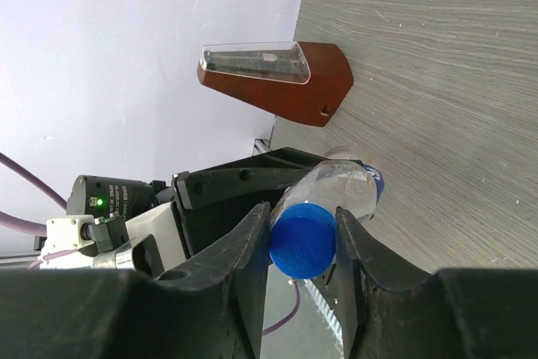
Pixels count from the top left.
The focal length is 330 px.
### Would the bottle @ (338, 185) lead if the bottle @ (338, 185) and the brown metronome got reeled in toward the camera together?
yes

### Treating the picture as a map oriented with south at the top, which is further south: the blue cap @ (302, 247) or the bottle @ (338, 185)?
the bottle

